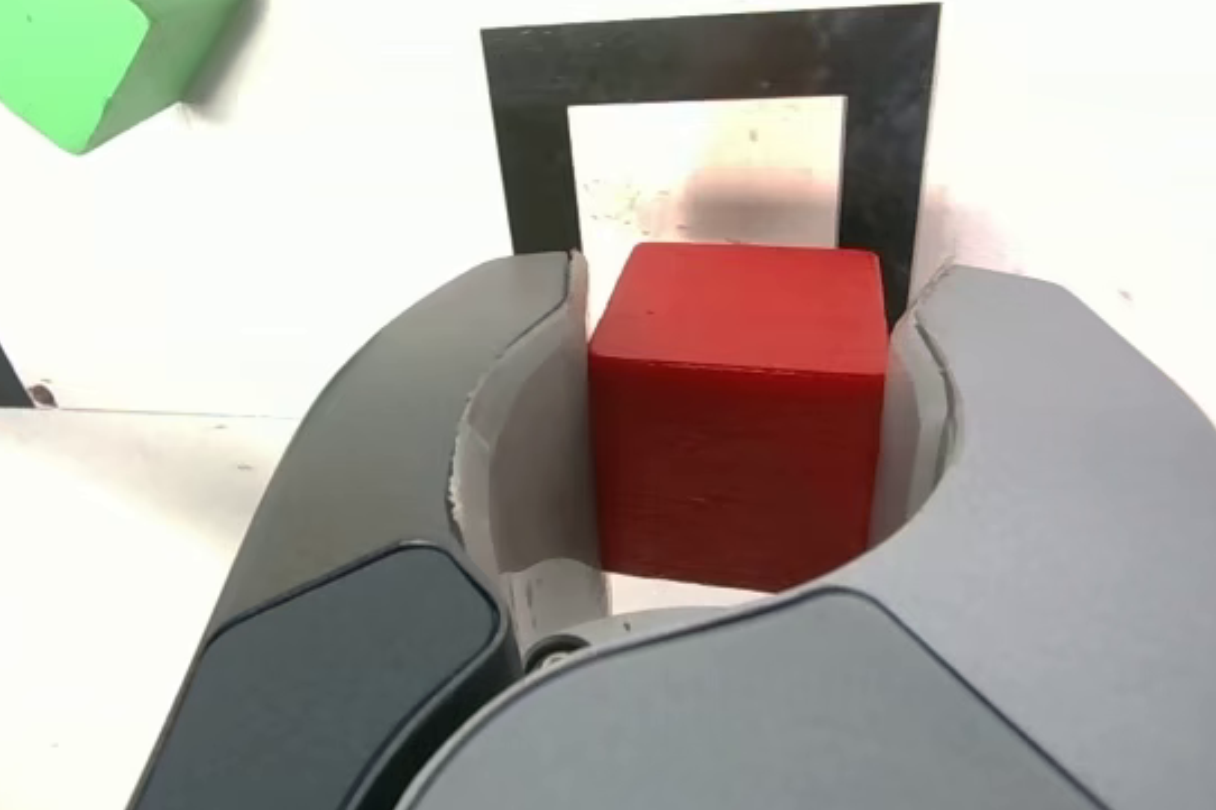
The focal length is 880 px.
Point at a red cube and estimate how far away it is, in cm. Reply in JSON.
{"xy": [739, 355], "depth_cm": 11.5}
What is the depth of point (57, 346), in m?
0.267
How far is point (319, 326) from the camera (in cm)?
24.6
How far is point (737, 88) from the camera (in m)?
0.192
